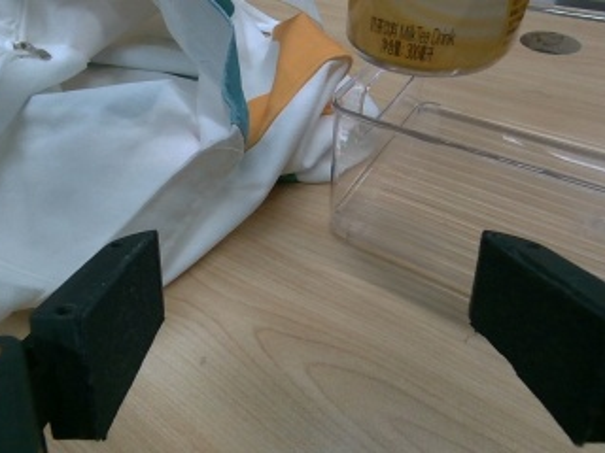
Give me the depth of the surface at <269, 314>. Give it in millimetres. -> 194
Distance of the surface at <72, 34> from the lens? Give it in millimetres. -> 313
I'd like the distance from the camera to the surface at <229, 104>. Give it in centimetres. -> 18.9
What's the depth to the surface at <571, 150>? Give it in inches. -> 10.9
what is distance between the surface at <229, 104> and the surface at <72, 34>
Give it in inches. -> 8.5
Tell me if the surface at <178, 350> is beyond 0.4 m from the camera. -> no
